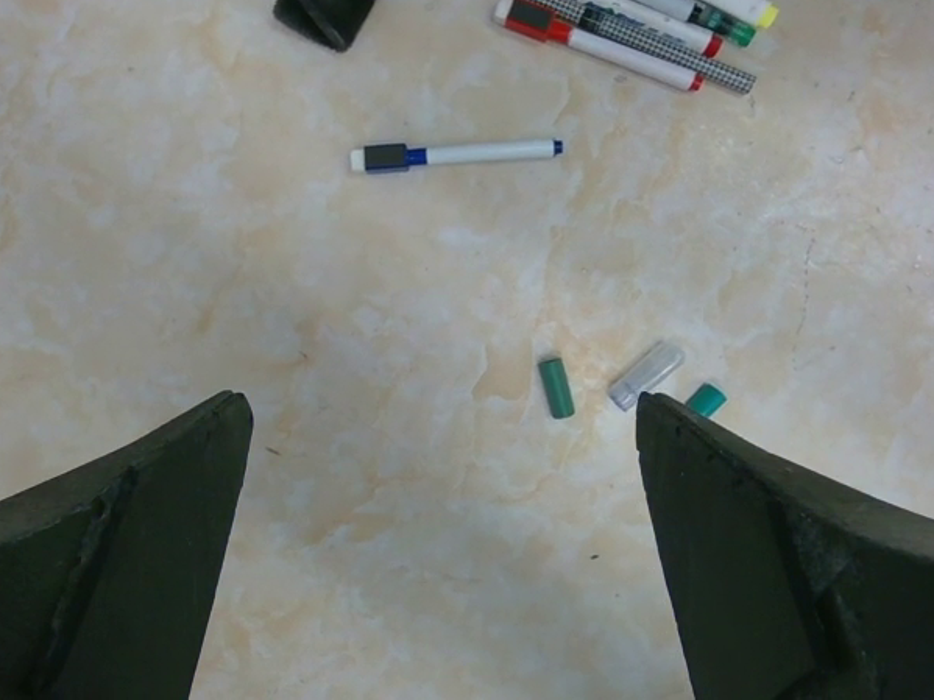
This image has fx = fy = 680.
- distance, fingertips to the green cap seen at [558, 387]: 21 centimetres
